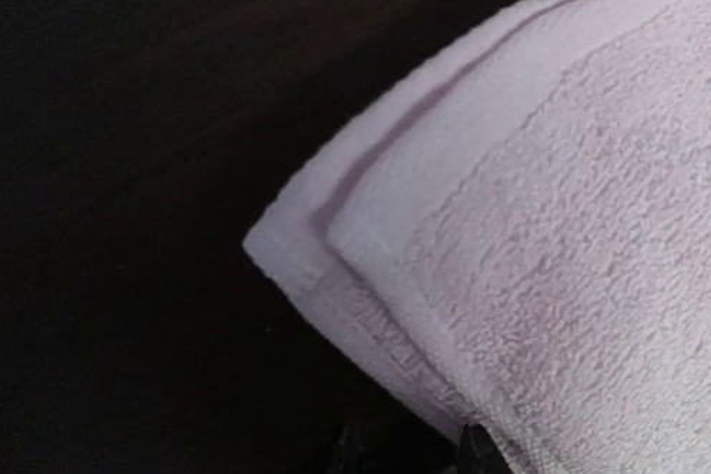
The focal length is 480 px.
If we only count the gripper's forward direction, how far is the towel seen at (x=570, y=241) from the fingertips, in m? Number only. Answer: 0.021
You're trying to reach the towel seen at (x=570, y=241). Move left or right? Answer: right
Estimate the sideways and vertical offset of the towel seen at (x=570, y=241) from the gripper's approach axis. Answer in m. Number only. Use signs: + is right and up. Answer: (0.034, 0.039)
